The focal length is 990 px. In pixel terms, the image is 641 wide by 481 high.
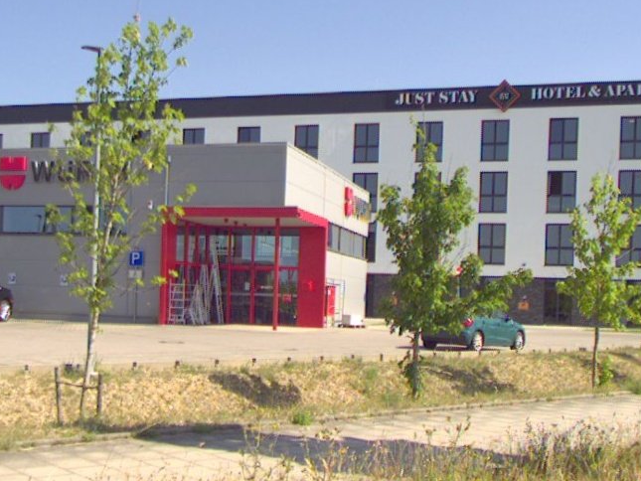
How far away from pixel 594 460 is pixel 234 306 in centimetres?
3341

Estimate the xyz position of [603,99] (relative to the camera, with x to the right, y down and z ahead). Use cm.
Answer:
(1686, -808, 6319)

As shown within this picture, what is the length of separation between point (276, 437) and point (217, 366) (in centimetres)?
1173

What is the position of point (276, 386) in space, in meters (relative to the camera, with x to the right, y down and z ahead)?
(-0.93, 2.87, 20.11)

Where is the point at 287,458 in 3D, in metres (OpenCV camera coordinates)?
(-0.28, 1.73, 8.08)

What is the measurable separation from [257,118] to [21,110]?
18660 mm

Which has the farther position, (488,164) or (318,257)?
(488,164)

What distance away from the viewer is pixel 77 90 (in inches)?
513

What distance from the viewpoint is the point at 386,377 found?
22.8m

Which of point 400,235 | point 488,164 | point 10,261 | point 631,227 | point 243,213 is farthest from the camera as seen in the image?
point 488,164

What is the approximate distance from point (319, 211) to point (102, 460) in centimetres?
3409

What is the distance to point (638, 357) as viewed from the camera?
32965 mm

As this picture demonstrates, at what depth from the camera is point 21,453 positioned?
772cm

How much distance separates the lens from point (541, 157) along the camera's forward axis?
64257mm

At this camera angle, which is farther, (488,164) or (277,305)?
(488,164)

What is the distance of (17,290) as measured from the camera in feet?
128

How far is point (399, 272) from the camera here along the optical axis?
1966 cm

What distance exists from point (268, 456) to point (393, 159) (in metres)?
58.4

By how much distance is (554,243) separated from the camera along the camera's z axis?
6352cm

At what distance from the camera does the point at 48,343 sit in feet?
81.0

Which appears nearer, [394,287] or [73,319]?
[394,287]

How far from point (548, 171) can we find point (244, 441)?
5701 cm

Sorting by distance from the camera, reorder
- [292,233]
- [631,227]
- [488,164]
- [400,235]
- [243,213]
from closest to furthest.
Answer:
[400,235] < [631,227] < [243,213] < [292,233] < [488,164]
